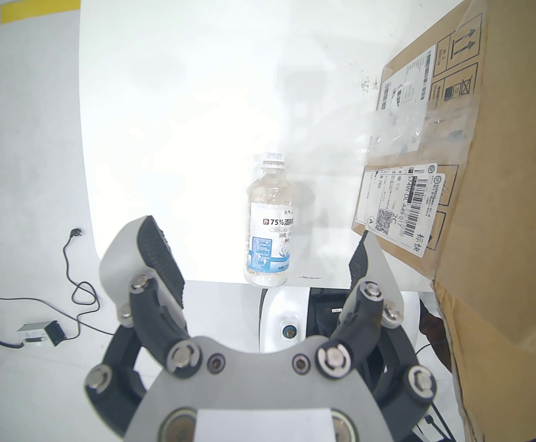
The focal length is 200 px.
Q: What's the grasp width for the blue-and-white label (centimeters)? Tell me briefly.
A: The blue-and-white label: about 5.1cm.
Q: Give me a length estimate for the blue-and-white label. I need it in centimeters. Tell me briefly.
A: It's 8.7cm long.
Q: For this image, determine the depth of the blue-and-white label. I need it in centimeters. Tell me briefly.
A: Roughly 24.7cm from the viewpoint.
